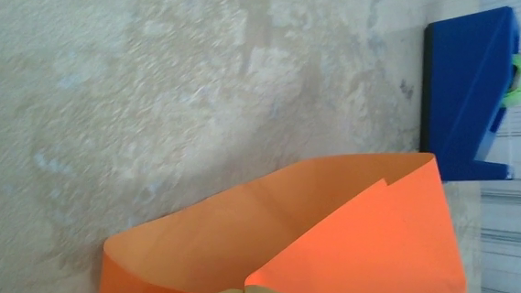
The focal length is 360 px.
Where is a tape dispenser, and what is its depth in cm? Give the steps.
Pixel: (468, 92)
Edge pixels: (475, 180), (481, 12)
Apparent size = √((481 - 475)² + (180 - 12)²) = 168 px
Actual size ≈ 14.4 cm
Distance from the camera = focal length · actual size / apparent size = 360 · 14.4 / 168 = 30.9 cm
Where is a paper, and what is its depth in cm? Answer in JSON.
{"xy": [344, 239], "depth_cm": 13.0}
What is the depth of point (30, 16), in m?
0.097
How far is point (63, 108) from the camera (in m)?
0.104
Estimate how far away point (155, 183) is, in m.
0.127
